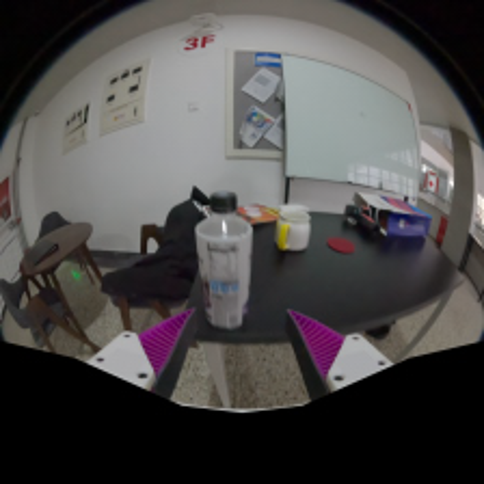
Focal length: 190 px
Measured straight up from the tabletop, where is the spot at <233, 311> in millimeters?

Roughly 43 mm.

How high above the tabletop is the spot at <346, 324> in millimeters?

Roughly 0 mm.

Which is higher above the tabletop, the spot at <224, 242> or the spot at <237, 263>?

The spot at <224, 242>.

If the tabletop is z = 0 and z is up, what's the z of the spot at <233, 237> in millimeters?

Roughly 149 mm.

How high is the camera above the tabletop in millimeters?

Roughly 235 mm.

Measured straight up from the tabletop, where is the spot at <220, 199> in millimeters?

Roughly 185 mm.

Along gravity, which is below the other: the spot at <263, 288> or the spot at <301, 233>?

The spot at <263, 288>.

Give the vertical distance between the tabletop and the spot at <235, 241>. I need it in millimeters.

Roughly 146 mm.

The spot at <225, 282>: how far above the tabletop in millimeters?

Roughly 94 mm.

